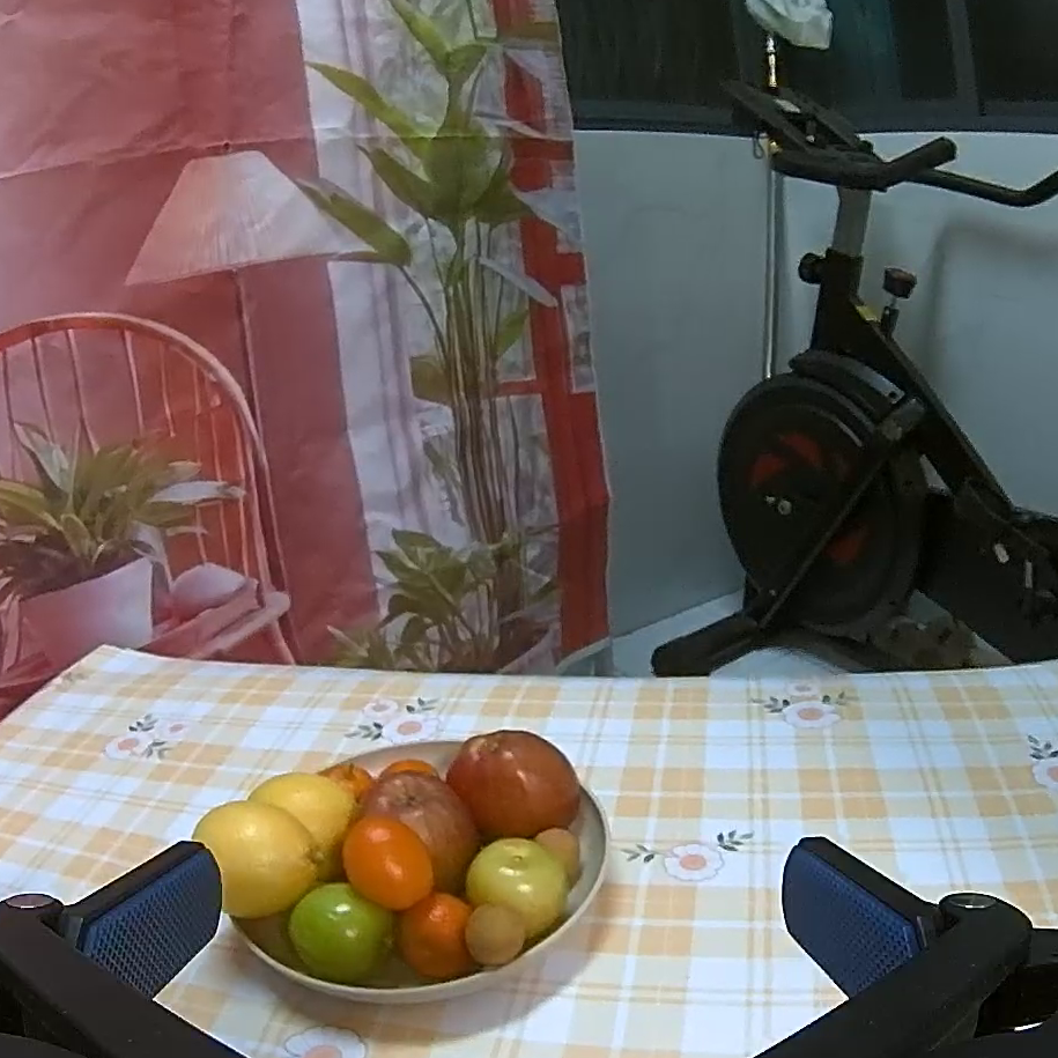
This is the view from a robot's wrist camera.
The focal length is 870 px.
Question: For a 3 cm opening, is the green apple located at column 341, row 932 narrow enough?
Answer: no

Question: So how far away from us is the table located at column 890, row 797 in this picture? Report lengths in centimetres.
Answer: 45.1 cm

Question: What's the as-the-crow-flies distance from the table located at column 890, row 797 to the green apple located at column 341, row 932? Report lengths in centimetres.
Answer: 30.8 cm

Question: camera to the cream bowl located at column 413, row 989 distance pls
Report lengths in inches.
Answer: 13.3 in

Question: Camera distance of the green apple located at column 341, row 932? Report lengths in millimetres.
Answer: 359 mm

